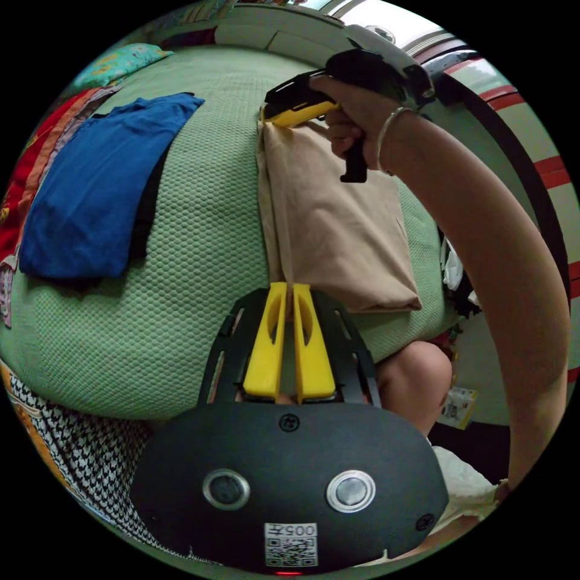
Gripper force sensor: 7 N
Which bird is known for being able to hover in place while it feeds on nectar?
The hummingbird can hover in place while feeding on nectar.
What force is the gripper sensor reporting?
7 N
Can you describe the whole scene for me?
A person is using hand-held grippers to handle a tan piece of fabric on a bed with a green cover. A blue garment lies on the bed to the left, with other colorful fabrics near the edge. The view is a round fisheye image with black corners.
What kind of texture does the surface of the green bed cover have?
A quilted, bumpy texture
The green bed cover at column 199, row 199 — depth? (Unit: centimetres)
Looks like 18.1 cm.
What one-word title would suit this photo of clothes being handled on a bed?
Folding
